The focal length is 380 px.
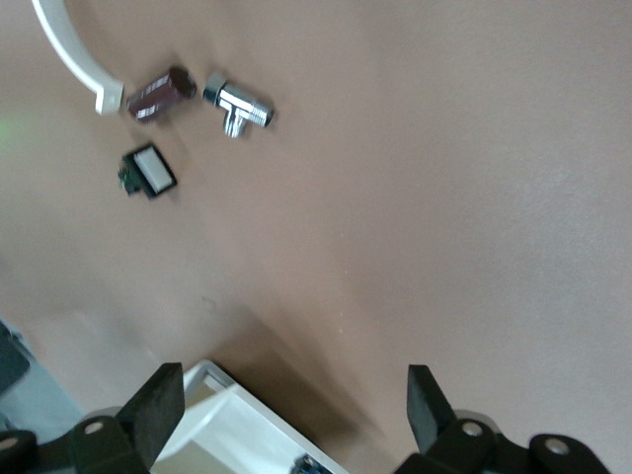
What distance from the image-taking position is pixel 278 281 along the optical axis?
16.94 inches

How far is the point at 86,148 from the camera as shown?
42.0 centimetres

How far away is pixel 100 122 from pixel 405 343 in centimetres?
39.9

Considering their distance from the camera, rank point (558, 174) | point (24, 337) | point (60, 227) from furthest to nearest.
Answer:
point (24, 337) → point (60, 227) → point (558, 174)

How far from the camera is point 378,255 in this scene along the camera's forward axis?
14.56 inches

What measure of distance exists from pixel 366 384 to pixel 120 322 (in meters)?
0.381

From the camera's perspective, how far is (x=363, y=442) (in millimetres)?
540

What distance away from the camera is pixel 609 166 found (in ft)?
0.880

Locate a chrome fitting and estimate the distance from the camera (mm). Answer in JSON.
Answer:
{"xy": [239, 102], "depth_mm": 314}

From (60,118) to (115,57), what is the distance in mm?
114

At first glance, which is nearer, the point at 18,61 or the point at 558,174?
the point at 558,174

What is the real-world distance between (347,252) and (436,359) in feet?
0.522

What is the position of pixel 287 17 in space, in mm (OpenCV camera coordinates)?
(-24, -168, 286)

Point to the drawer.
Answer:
(222, 420)

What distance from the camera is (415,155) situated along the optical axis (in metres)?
0.309

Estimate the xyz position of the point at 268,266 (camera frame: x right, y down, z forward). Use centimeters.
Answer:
(-5.6, 2.8, 42.3)

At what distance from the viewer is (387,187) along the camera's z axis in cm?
33.0

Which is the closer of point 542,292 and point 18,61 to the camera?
point 542,292

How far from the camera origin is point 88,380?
0.722m
